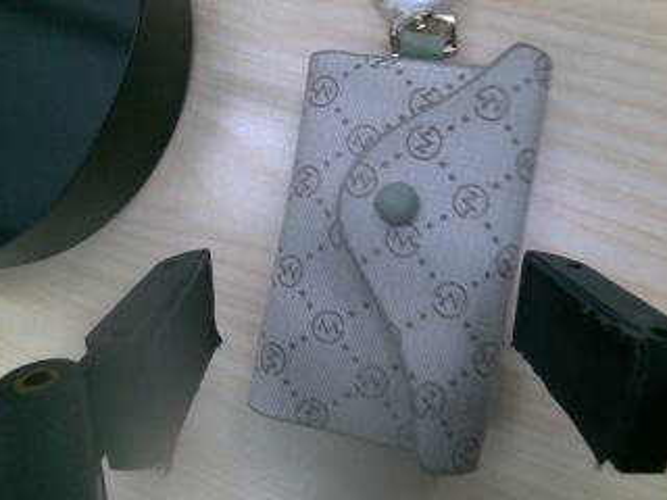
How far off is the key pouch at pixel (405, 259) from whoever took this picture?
Around 10.9 centimetres.

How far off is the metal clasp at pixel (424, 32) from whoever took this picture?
Around 12.7 centimetres.

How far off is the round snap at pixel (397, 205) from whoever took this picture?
Around 10.7 centimetres.

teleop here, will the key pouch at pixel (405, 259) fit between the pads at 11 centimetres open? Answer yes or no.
Yes.

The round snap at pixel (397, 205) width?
Around 1.0 centimetres.

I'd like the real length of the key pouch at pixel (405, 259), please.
Around 9.8 centimetres.

